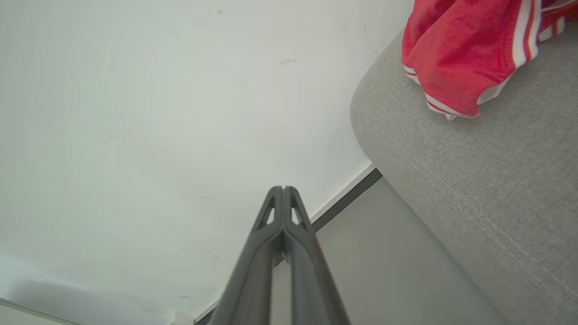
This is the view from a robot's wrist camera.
Can you tell me whether the surface at (x=358, y=195) or the surface at (x=482, y=92) is closer to the camera?
a: the surface at (x=358, y=195)
b: the surface at (x=482, y=92)
=> b: the surface at (x=482, y=92)
Can you tell me whether the surface at (x=208, y=289) or the surface at (x=114, y=251) is closer to the camera?
a: the surface at (x=114, y=251)
b: the surface at (x=208, y=289)
=> a: the surface at (x=114, y=251)
Can you tell me whether the surface at (x=456, y=21) or the surface at (x=345, y=139) is closer to the camera?
a: the surface at (x=456, y=21)
b: the surface at (x=345, y=139)
=> a: the surface at (x=456, y=21)
